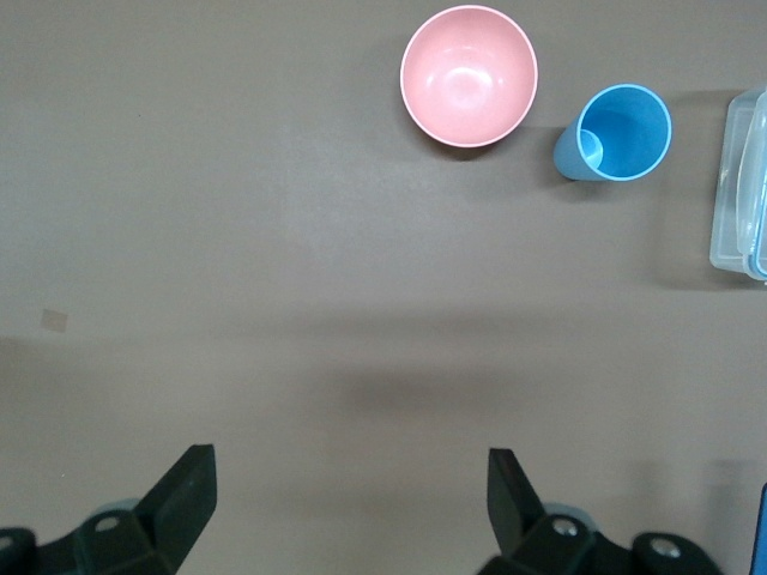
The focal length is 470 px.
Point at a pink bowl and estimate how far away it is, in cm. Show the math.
Position in the image: (470, 66)
Edge pixels: (419, 125), (518, 26)
Apparent span = sqrt((518 - 419)**2 + (125 - 26)**2) = 140 px
True span ~ 13.2 cm
Depth = focal length * true span / apparent span = 470 * 13.2 / 140 = 44.3 cm
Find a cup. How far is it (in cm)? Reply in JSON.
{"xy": [616, 140], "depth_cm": 47.7}
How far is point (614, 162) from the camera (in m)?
0.482
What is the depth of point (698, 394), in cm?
53.9
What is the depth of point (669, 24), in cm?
49.5
